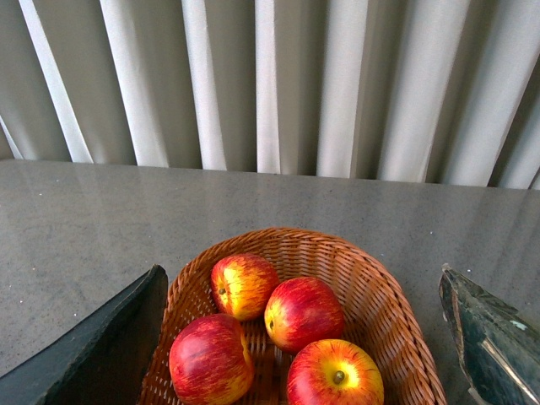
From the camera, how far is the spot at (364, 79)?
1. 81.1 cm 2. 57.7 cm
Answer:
2. 57.7 cm
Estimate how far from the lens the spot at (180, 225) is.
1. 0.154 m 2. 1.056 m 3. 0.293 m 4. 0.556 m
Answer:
4. 0.556 m
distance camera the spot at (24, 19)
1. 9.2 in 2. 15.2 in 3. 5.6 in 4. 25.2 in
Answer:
4. 25.2 in
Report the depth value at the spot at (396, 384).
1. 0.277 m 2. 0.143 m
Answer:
1. 0.277 m
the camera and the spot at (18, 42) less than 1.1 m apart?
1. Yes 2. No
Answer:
1. Yes
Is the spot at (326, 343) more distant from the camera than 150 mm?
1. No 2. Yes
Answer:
2. Yes
